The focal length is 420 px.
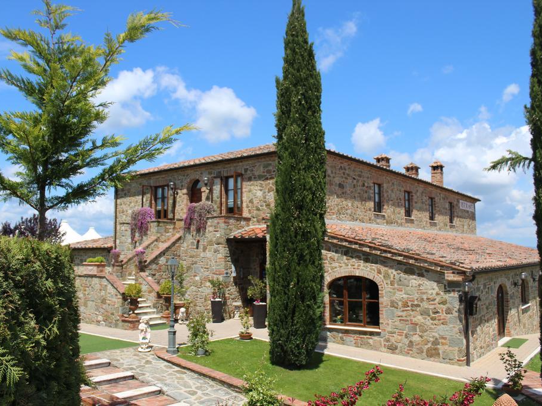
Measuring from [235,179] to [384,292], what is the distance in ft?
28.1

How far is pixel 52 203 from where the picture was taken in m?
7.67

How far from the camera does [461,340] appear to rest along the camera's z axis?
11324 millimetres

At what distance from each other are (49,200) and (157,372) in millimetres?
5286

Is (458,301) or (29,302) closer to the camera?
(29,302)

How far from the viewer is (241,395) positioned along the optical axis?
9189 mm

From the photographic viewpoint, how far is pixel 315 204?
11.5m

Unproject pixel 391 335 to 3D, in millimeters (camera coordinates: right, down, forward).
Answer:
(3587, 3936, 12406)

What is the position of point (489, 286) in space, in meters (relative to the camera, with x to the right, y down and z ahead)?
(7.12, 2.71, 13.62)

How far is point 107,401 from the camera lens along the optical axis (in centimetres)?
834

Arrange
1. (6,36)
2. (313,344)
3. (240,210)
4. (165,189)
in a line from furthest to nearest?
1. (165,189)
2. (240,210)
3. (313,344)
4. (6,36)

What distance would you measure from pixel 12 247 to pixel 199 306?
13008mm

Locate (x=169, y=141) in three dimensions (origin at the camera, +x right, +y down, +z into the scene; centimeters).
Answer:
(-187, -114, 774)

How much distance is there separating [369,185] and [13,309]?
55.2ft

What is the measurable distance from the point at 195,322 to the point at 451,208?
21.2 m

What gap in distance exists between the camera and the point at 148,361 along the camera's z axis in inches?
446

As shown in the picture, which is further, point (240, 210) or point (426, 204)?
point (426, 204)

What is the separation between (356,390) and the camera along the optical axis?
6.10m

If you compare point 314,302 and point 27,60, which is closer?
point 27,60

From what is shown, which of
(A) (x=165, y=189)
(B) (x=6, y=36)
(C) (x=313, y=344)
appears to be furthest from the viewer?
(A) (x=165, y=189)

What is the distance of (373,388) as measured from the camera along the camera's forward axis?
373 inches

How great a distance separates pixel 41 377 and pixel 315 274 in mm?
7295

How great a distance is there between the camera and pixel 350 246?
13.1 meters
